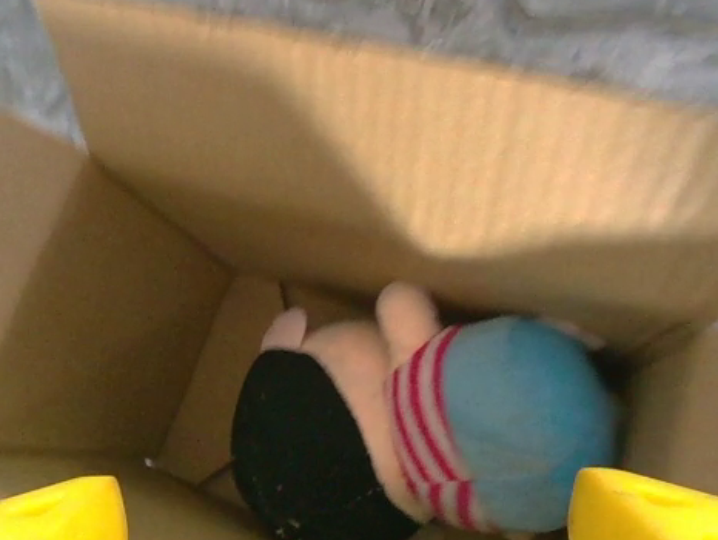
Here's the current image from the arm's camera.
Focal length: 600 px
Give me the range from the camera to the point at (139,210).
About 27.2 cm.

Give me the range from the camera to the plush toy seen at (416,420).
About 23.3 cm.

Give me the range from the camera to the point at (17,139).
About 22.9 cm.

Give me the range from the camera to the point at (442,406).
About 22.4 cm.

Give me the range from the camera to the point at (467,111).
About 16.3 cm.

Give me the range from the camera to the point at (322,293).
About 35.3 cm.

